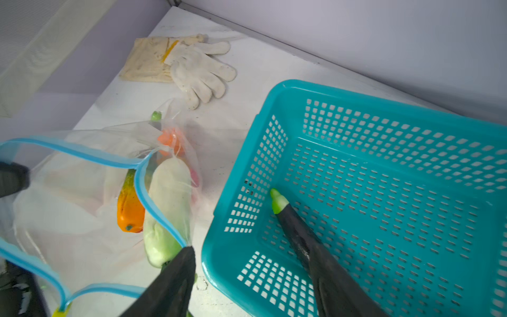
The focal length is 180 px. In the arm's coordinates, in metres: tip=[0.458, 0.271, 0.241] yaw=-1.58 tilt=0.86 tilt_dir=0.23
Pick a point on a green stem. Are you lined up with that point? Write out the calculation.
Green stem: at (279, 202)
Going straight down, the gripper lands at: (284, 233)
Error right in the image ~ -0.001 m
Error up in the image ~ 0.044 m
Image right, in the arm's axes = (cos(yaw), sin(yaw)) = (cos(-1.58), sin(-1.58)) = (-0.009, -1.000)
Image up, in the arm's axes = (-sin(yaw), cos(yaw)) = (1.000, -0.009)
Move = error right * image right + error up * image up = -0.001 * (-0.009, -1.000) + 0.044 * (1.000, -0.009) = (0.044, 0.001) m
Target = tip + move = (0.458, 0.271) + (0.044, 0.001) = (0.502, 0.272) m
Distance to move = sqrt(0.044**2 + 0.001**2) = 0.044 m
Lined up (within 0.02 m)? 0.044 >= 0.02, so no
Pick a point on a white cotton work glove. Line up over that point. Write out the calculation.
White cotton work glove: at (203, 71)
Going straight down, the gripper lands at: (284, 233)
Error right in the image ~ -0.165 m
Error up in the image ~ 0.337 m
Image right, in the arm's axes = (cos(yaw), sin(yaw)) = (cos(-1.58), sin(-1.58)) = (-0.009, -1.000)
Image up, in the arm's axes = (-sin(yaw), cos(yaw)) = (1.000, -0.009)
Move = error right * image right + error up * image up = -0.165 * (-0.009, -1.000) + 0.337 * (1.000, -0.009) = (0.338, 0.162) m
Target = tip + move = (0.458, 0.271) + (0.338, 0.162) = (0.796, 0.433) m
Distance to move = sqrt(0.338**2 + 0.162**2) = 0.375 m
Already lined up (within 0.02 m)? 0.375 >= 0.02, so no
